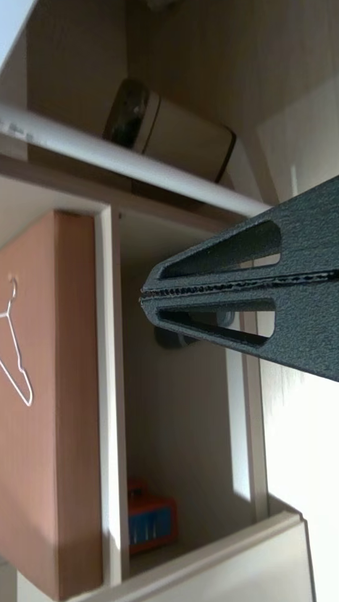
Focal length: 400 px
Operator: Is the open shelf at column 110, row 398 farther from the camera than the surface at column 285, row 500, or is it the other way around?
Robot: The surface at column 285, row 500.
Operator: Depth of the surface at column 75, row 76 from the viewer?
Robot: 1.413 m.
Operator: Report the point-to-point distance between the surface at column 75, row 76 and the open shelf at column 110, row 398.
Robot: 1.181 m.
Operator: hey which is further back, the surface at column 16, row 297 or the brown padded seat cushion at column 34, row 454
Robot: The surface at column 16, row 297.
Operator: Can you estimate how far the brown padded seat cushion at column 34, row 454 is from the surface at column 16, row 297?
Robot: 0.320 m.
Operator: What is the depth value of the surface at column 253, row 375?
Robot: 0.952 m.
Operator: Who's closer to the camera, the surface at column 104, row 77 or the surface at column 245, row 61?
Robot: The surface at column 245, row 61.
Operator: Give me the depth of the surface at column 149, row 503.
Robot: 1.039 m.
